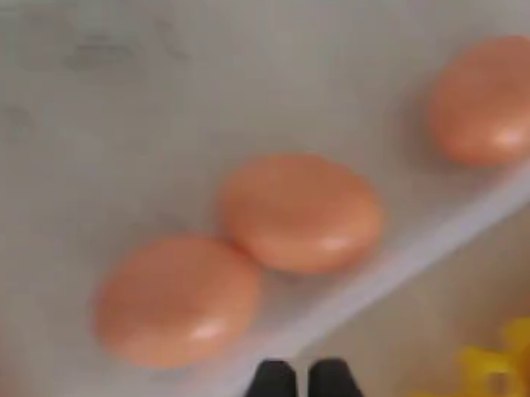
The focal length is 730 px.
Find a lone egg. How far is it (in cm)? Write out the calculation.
Position in the image: (496, 97)
Edges: (494, 39), (494, 166)
Span in the image = 166 - 39 = 127 px
Physical span ≈ 4.8 cm
Depth = focal length × physical span / span in the image = 730 × 4.8 / 127 = 27.6 cm
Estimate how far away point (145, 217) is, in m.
0.275
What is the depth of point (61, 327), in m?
0.266
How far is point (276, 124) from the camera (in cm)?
28.9
